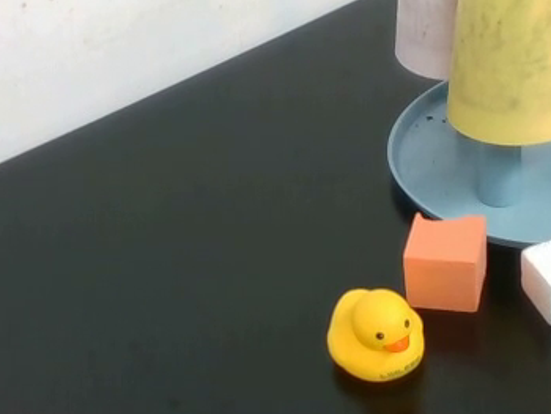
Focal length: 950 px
Along the viewing direction, how far away is the spot at 3,235?
=> 0.586 m
From this vantage point, how far off is the spot at 455,391?
=> 0.444 m
I want to know how far the spot at 249,370 is from the camera.
=> 0.472 m
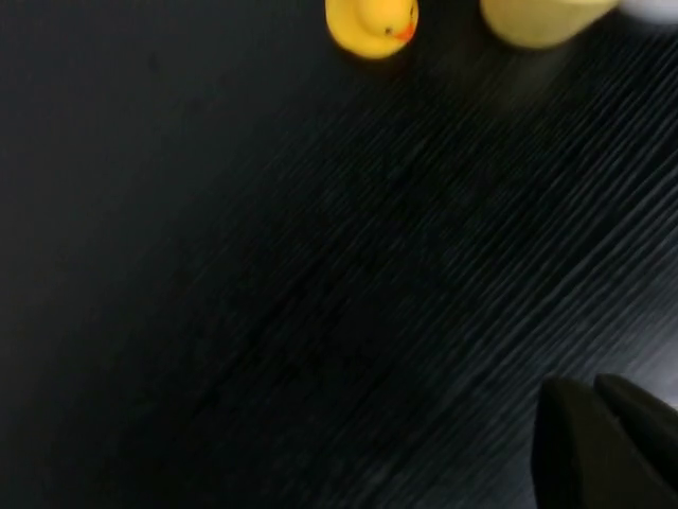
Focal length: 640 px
Along the viewing direction, how far away is the spot at 244,162?
=> 0.352 m
From this vantage point, how far off is the spot at 227,279?
=> 0.343 m
I want to know how far the spot at 542,211 is from the camera.
=> 0.334 m
